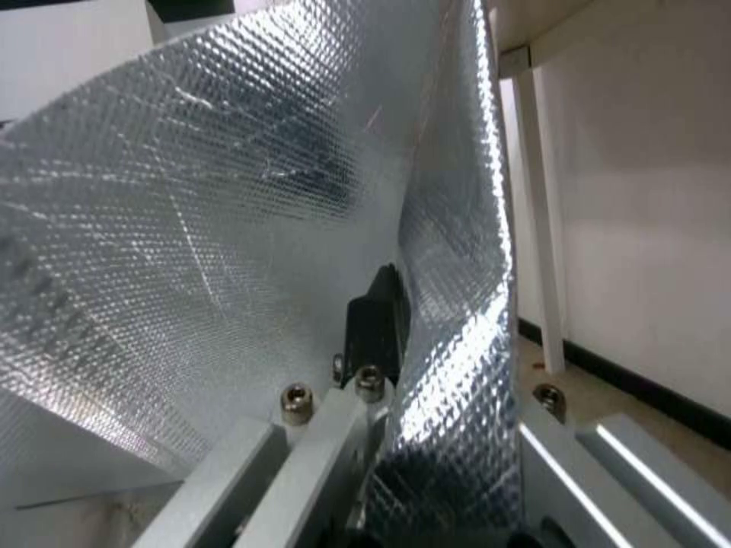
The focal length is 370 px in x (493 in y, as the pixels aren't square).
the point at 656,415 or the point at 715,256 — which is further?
the point at 656,415

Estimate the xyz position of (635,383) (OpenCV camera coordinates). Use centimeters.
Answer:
(67.2, 20.5, 92.4)

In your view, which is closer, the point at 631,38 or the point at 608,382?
the point at 631,38

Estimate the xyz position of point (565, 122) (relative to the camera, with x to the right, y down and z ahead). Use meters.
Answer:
(0.536, -0.308, 1.001)

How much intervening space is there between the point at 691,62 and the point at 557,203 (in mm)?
414

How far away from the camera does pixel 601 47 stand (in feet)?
2.798

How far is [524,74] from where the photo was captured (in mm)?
951

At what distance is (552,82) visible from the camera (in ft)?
3.346

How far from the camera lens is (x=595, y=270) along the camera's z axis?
98.9 centimetres

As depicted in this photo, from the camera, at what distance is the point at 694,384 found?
79.1cm

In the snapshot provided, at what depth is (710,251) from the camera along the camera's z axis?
714 millimetres

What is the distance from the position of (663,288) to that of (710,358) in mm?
131

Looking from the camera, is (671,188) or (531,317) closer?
(671,188)

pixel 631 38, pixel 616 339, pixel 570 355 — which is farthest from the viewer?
pixel 570 355

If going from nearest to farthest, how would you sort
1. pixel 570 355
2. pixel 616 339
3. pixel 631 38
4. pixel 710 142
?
pixel 710 142
pixel 631 38
pixel 616 339
pixel 570 355

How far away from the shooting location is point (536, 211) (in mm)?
1019

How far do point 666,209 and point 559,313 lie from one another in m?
0.421

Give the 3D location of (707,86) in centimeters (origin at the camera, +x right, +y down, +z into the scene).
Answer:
(62.2, -25.8, 67.4)

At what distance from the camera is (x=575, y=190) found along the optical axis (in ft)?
3.317

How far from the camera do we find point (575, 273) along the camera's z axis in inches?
41.85

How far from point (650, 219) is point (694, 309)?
0.164 metres

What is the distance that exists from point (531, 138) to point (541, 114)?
13.3cm

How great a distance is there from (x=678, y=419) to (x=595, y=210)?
0.406 meters
